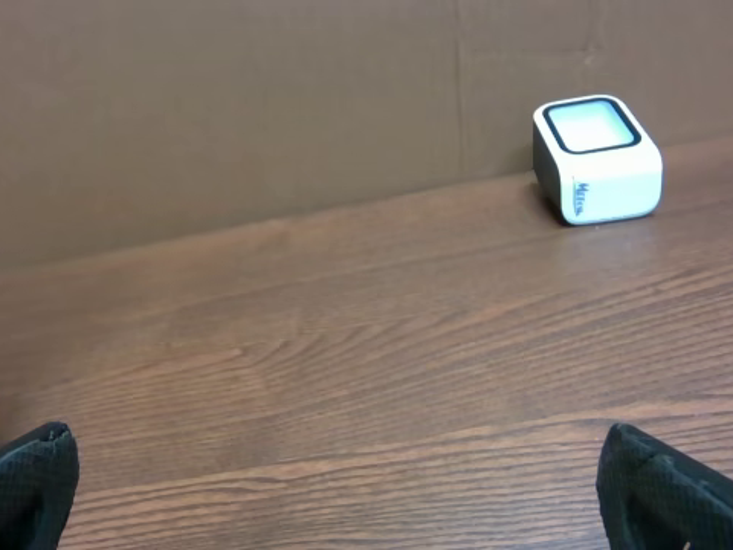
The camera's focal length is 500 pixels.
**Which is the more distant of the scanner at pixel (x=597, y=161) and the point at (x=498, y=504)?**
scanner at pixel (x=597, y=161)

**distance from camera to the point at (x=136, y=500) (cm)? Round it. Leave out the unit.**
29

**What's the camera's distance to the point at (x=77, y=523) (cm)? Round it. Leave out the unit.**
28

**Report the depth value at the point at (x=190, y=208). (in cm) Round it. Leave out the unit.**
62

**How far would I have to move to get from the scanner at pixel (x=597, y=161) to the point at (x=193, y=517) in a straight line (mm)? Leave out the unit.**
436

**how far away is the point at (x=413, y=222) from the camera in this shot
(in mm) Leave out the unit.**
550

